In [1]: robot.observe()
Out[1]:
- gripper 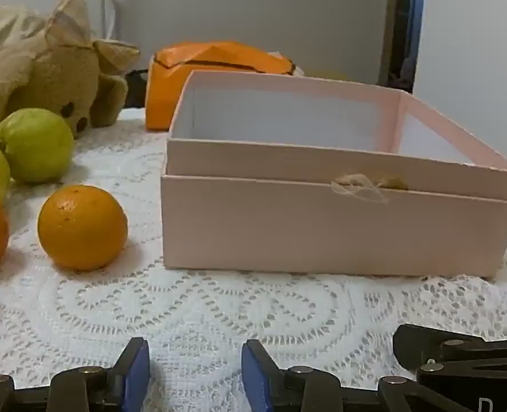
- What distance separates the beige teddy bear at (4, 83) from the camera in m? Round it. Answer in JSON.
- {"estimate_m": 0.29}
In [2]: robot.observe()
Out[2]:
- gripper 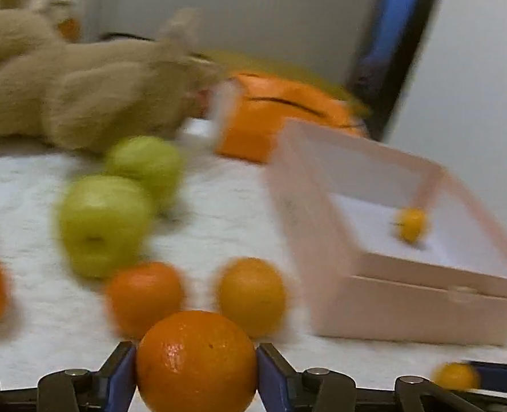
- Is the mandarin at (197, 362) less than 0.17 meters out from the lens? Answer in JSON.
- {"estimate": true}
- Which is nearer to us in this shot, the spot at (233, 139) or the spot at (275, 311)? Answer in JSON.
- {"estimate": "spot at (275, 311)"}
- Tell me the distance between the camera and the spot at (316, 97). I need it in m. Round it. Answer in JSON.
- {"estimate_m": 0.45}
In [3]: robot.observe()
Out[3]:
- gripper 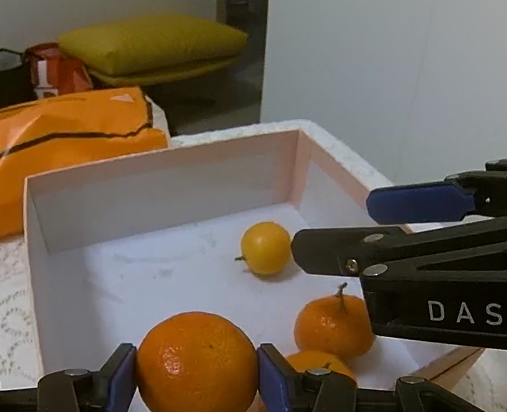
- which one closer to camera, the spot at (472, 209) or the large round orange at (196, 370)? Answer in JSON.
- {"estimate": "large round orange at (196, 370)"}
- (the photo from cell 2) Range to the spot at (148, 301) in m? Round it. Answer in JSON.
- {"estimate_m": 0.20}
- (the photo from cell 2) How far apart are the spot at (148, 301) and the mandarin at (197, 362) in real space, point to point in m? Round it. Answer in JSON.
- {"estimate_m": 0.08}
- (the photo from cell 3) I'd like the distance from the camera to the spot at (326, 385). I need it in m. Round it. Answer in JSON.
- {"estimate_m": 0.09}
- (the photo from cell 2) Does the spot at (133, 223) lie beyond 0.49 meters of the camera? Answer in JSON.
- {"estimate": false}
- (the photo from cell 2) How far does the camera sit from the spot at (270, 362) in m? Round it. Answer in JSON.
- {"estimate_m": 0.12}
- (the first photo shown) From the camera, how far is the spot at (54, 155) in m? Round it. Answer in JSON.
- {"estimate_m": 0.28}
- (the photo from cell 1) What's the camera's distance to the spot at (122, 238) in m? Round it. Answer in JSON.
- {"estimate_m": 0.21}
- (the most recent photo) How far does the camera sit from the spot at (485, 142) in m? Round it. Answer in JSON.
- {"estimate_m": 0.51}
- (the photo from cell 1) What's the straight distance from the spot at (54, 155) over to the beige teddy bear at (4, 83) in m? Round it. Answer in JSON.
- {"estimate_m": 0.09}
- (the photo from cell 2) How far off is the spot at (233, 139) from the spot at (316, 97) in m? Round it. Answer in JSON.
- {"estimate_m": 0.11}
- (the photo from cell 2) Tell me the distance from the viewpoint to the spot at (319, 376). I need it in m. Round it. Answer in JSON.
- {"estimate_m": 0.10}
